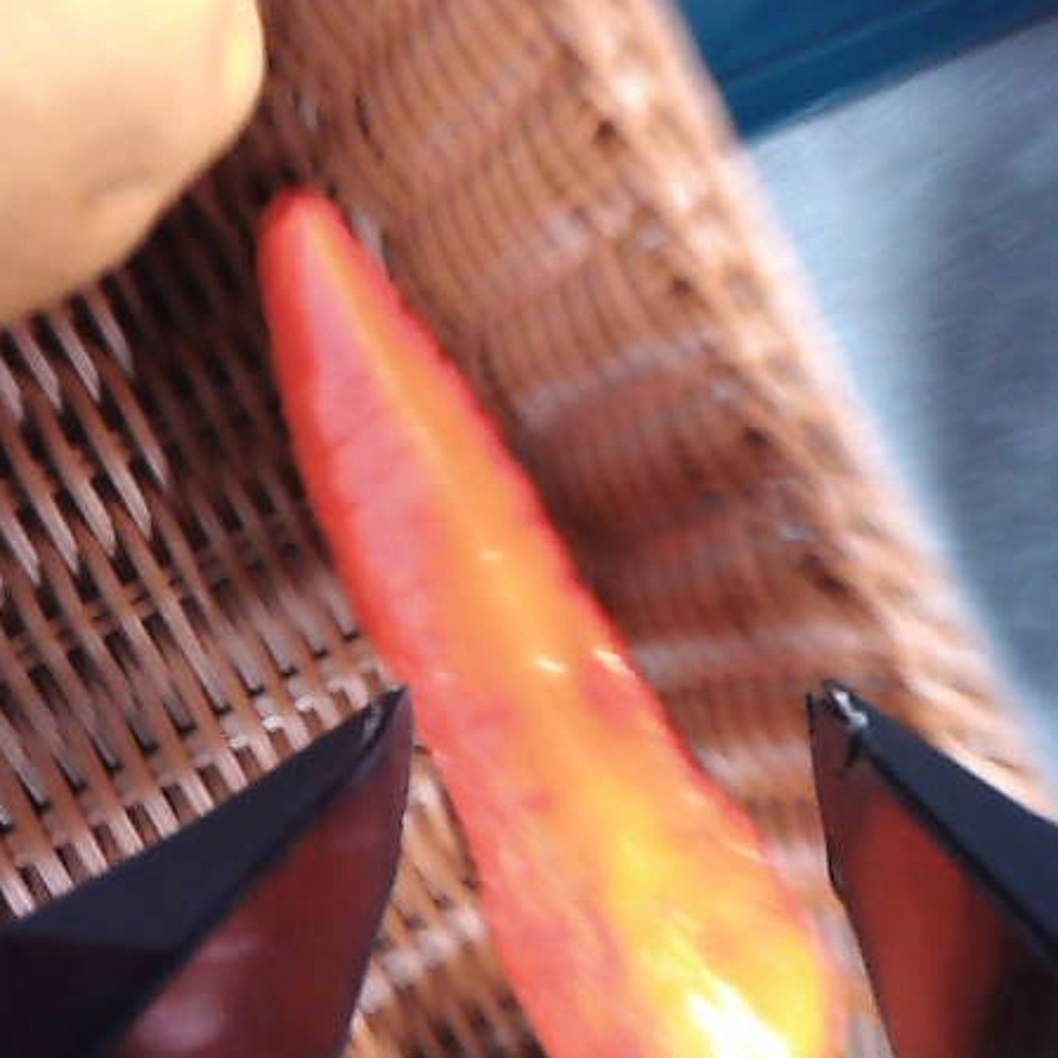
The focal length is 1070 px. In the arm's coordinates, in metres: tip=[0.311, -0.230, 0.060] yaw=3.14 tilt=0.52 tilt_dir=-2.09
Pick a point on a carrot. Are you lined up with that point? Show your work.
Carrot: pixel (652, 941)
Going straight down, the gripper lands at: (584, 710)
Error right in the picture ≈ 0.008 m
Error up in the picture ≈ -0.029 m
Picture right, in the arm's axes = (cos(yaw), sin(yaw)) = (cos(3.14), sin(3.14)) = (-1.000, 0.002)
Picture up, in the arm's axes = (-sin(yaw), cos(yaw)) = (-0.002, -1.000)
Move = error right × picture right + error up × picture up = 0.008 × (-1.000, 0.002) + (-0.029) × (-0.002, -1.000) = (-0.008, 0.029) m
Target = tip + move = (0.311, -0.230) + (-0.008, 0.029) = (0.303, -0.201) m
Distance to move = √((-0.008)² + 0.029²) = 0.030 m
Lined up (within 0.02 m)? 0.030 ≥ 0.02, so no
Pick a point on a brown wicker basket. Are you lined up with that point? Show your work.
Brown wicker basket: pixel (102, 627)
Going straight down, the gripper lands at: (584, 710)
Error right in the picture ≈ -0.066 m
Error up in the picture ≈ 0.012 m
Picture right, in the arm's axes = (cos(yaw), sin(yaw)) = (cos(3.14), sin(3.14)) = (-1.000, 0.002)
Picture up, in the arm's axes = (-sin(yaw), cos(yaw)) = (-0.002, -1.000)
Move = error right × picture right + error up × picture up = -0.066 × (-1.000, 0.002) + 0.012 × (-0.002, -1.000) = (0.066, -0.012) m
Target = tip + move = (0.311, -0.230) + (0.066, -0.012) = (0.377, -0.242) m
Distance to move = √(0.066² + (-0.012)²) = 0.067 m
Lined up (within 0.02 m)? 0.067 ≥ 0.02, so no
